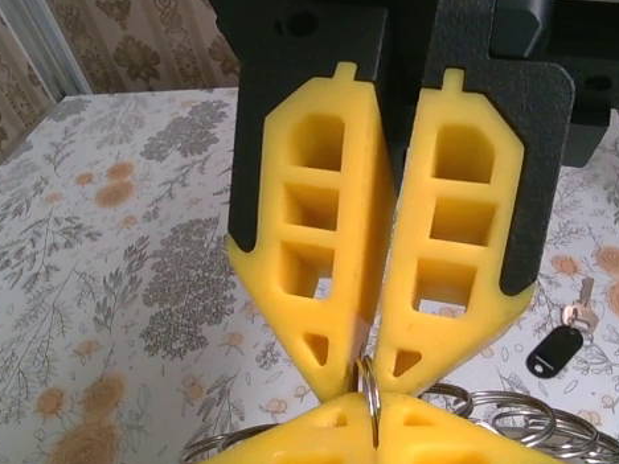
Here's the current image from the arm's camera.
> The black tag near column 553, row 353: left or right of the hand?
Right.
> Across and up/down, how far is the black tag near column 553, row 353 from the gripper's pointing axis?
12.8 centimetres to the right and 16.1 centimetres down.
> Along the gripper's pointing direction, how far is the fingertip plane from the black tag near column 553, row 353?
21.4 centimetres.
